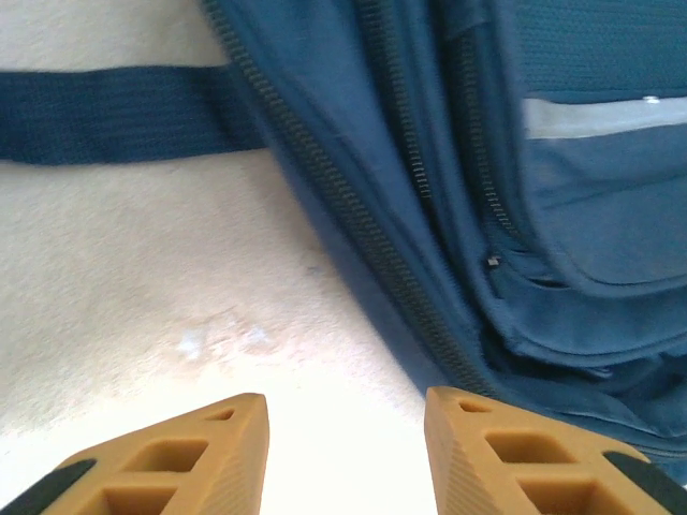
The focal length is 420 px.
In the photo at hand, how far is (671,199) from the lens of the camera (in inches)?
4.96

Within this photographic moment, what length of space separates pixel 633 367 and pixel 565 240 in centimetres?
7.9

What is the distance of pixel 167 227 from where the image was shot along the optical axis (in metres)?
0.118

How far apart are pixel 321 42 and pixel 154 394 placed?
102 mm

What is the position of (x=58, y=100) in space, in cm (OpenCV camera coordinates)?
(-6.9, -3.8, 10.2)

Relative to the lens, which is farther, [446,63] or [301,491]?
[301,491]

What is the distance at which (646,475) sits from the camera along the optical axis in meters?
0.057

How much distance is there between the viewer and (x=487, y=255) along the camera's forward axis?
0.373 ft

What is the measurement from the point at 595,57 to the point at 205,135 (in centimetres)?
10.7

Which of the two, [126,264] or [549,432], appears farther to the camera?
[126,264]

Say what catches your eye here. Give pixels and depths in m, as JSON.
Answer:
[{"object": "coarse toothed zip", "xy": [321, 172], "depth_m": 0.090}, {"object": "flat woven strap", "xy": [119, 114], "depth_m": 0.108}]

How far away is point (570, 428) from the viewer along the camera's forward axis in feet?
0.229

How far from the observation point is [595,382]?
142 millimetres

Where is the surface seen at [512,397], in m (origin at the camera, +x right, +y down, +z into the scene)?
(0.047, 0.039, 0.113)

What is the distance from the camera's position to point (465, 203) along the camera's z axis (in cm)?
10.7

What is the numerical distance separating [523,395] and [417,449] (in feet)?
0.210

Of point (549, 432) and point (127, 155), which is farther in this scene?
point (127, 155)

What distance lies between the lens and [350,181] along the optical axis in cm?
8.9
